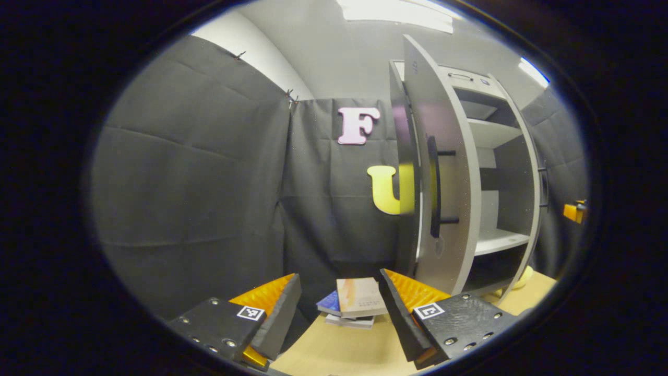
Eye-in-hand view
The estimated depth of the spot at pixel (326, 172) from the camera is 931 millimeters.
From the camera's viewpoint, the closer of the spot at pixel (366, 156) and the spot at pixel (469, 188) is the spot at pixel (469, 188).
The camera sees the spot at pixel (332, 207) at a depth of 890 millimeters.
Taking depth into account, the spot at pixel (366, 156) and the spot at pixel (469, 188) are 813 millimeters apart.
The spot at pixel (227, 82) has a depth from the camera of 537 millimeters.
In this photo, of the spot at pixel (225, 166) and the spot at pixel (275, 120), the one closer to the camera is the spot at pixel (225, 166).
